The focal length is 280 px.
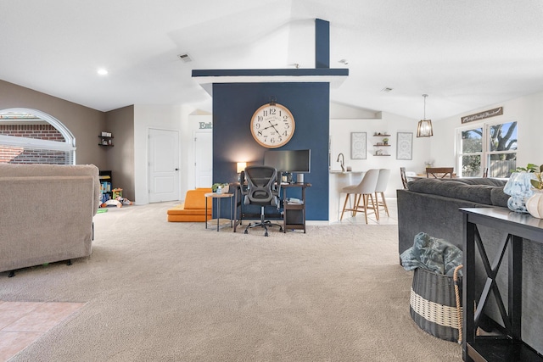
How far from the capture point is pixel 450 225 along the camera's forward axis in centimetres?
183

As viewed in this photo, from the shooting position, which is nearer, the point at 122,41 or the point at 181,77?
the point at 122,41

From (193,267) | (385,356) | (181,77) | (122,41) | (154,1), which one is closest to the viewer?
(385,356)

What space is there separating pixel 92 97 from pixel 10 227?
483cm

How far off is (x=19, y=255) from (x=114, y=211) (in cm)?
379

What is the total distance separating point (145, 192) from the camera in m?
7.12

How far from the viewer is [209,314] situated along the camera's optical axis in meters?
1.68

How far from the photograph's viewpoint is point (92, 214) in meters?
2.67

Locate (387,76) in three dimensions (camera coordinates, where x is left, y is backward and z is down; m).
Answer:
(-2.26, -5.45, -2.04)

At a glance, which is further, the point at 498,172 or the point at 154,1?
the point at 498,172

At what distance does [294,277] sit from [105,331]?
1.34m

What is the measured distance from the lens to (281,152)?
4340 mm

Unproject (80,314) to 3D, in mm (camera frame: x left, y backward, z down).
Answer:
(1155, -1686, 809)

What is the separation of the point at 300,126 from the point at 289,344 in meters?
3.59

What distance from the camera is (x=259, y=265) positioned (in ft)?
8.51

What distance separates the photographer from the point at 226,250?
3090 mm

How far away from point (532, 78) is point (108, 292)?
623 cm

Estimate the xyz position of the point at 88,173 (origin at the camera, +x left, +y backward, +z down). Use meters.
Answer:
(1.77, -2.71, -0.07)

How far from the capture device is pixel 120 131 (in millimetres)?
7152

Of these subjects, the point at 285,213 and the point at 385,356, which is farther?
the point at 285,213

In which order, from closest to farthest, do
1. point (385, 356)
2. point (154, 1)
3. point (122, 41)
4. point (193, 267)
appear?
point (385, 356)
point (193, 267)
point (154, 1)
point (122, 41)

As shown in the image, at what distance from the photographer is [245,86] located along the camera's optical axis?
15.1ft

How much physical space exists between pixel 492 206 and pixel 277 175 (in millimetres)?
2590
